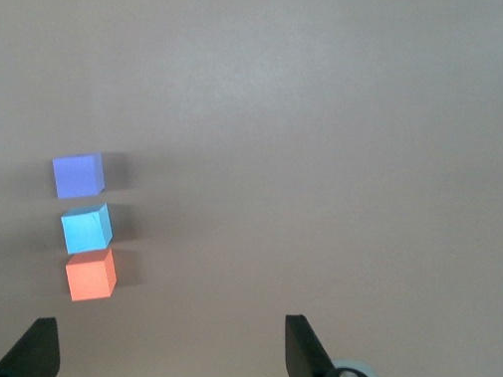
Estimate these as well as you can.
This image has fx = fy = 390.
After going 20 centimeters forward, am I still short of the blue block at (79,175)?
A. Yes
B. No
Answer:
A
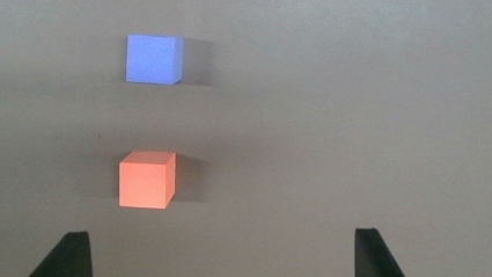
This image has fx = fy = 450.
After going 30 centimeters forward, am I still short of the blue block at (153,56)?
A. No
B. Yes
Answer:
B
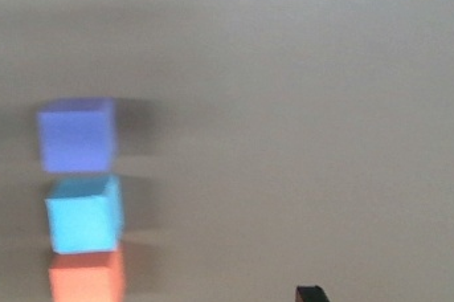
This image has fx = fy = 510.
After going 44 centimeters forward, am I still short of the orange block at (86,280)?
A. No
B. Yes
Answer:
A
